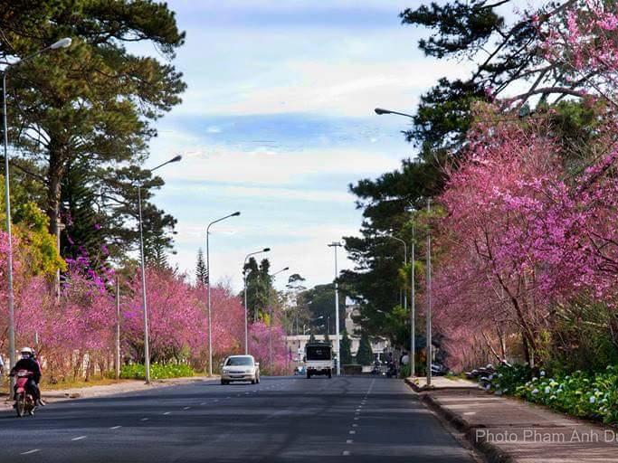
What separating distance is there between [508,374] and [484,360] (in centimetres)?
3562

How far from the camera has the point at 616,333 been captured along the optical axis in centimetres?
3144

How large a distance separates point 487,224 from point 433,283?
19.2 m

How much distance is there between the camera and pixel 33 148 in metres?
72.3

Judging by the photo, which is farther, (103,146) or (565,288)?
(103,146)

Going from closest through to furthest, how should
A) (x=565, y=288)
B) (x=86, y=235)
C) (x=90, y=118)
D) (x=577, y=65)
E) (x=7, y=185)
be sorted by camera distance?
(x=577, y=65) → (x=565, y=288) → (x=7, y=185) → (x=90, y=118) → (x=86, y=235)

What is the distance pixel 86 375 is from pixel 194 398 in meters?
27.9

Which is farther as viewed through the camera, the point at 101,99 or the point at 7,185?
the point at 101,99

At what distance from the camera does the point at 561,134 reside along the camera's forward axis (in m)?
37.6

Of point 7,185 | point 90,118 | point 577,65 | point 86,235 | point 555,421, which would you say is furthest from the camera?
point 86,235

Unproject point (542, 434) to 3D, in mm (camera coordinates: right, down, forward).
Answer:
(3795, 3303, 20876)

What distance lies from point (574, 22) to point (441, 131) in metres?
21.2

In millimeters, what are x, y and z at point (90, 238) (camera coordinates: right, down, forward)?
(-13544, 420, 78982)

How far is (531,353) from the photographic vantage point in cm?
4131

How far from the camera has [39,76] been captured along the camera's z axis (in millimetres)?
53950

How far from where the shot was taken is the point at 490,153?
3897cm

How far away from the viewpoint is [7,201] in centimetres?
4166

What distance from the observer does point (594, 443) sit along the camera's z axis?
18537 millimetres

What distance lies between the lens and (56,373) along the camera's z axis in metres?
62.7

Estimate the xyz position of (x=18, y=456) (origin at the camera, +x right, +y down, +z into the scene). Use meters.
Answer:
(-4.24, 3.28, 18.62)

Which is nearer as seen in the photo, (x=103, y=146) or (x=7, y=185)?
(x=7, y=185)

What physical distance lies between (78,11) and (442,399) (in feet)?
74.1

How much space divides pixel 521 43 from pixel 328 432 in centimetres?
1620
